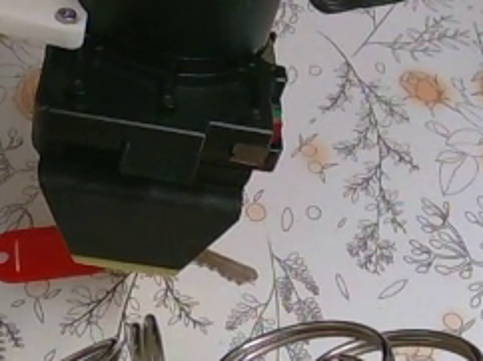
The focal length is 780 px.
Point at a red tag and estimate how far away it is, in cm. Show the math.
Pixel: (26, 254)
Opposite edges: (40, 227), (45, 281)
Size in pixels = sqrt((45 - 40)^2 + (281 - 227)^2) = 54 px
Real size: about 2.1 cm
Depth = focal length * real size / size in pixels = 780 * 2.1 / 54 = 30.3 cm
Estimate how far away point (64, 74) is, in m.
0.19
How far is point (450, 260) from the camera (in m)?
0.29
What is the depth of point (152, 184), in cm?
21.6
